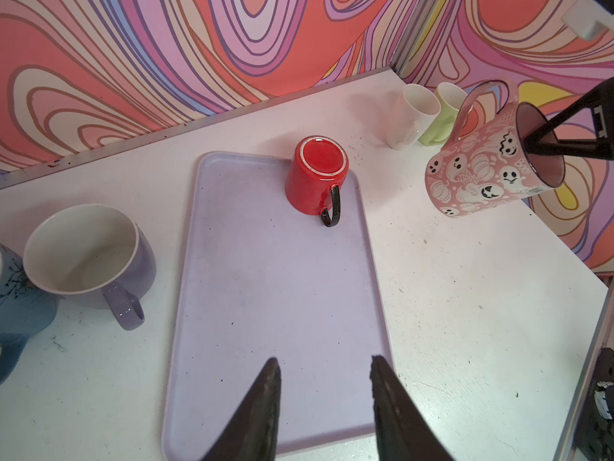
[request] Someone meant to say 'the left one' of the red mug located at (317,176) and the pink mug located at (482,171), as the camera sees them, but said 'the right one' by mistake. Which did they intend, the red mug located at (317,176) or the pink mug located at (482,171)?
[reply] the red mug
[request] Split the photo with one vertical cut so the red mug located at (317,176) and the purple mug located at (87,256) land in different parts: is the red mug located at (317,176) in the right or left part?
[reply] right
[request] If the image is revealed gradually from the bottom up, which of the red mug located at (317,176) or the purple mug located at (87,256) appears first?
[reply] the purple mug
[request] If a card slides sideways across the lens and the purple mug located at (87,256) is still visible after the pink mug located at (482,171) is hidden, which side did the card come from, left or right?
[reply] right
